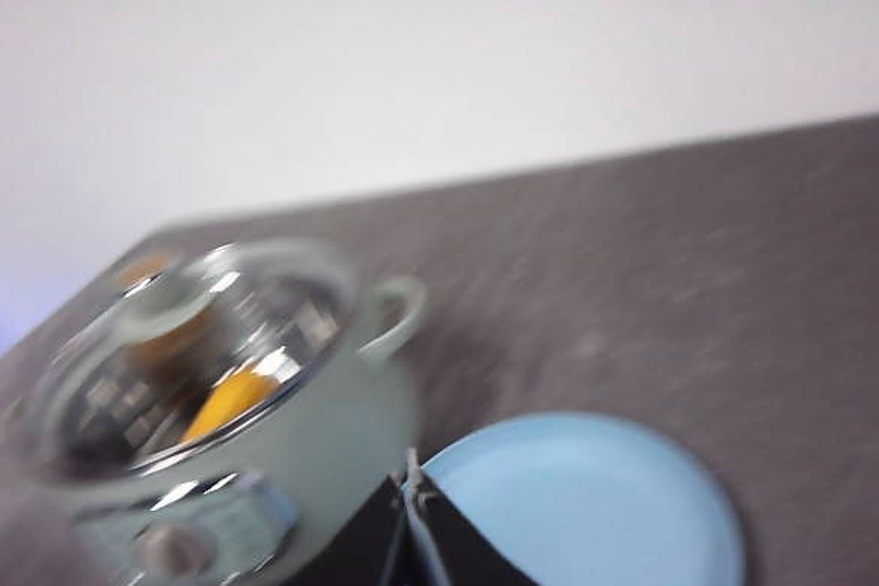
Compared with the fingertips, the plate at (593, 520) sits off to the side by 10.8 centimeters to the right.
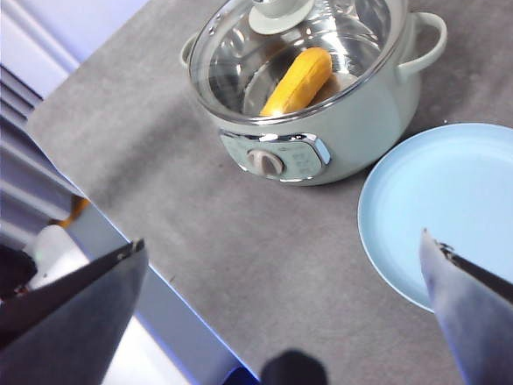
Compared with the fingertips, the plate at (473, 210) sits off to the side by 18.3 centimeters to the right.
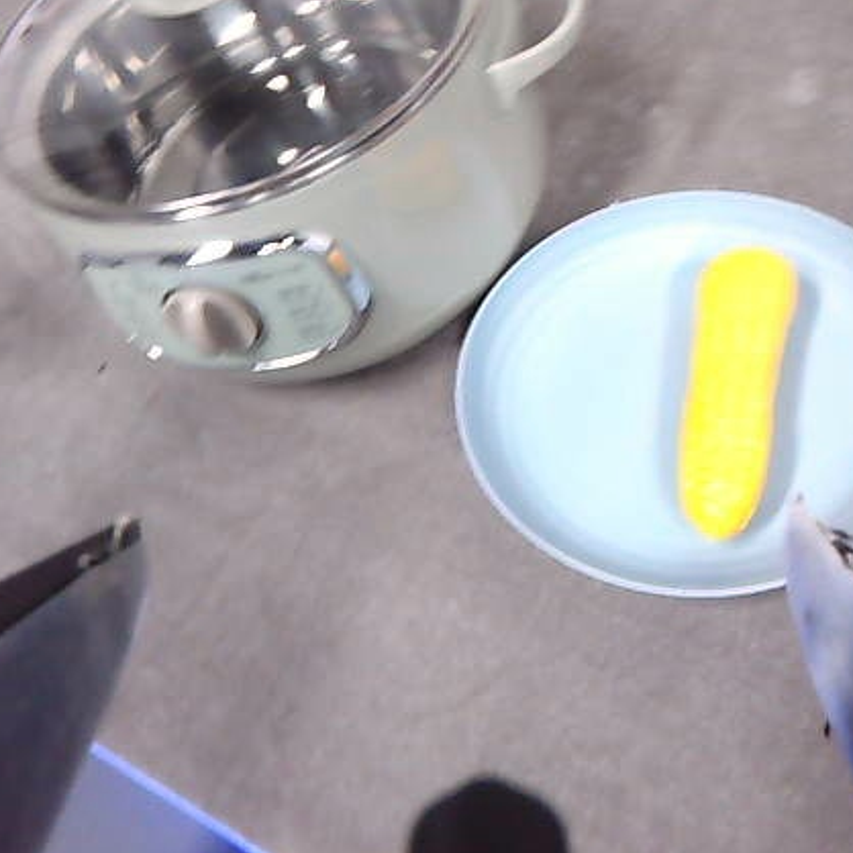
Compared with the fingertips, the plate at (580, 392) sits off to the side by 4.9 centimeters to the right.
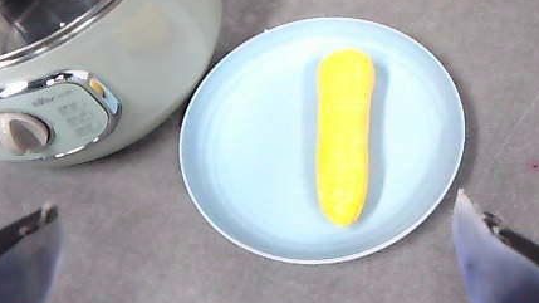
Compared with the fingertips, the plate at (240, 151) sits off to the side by 1.6 centimeters to the left.
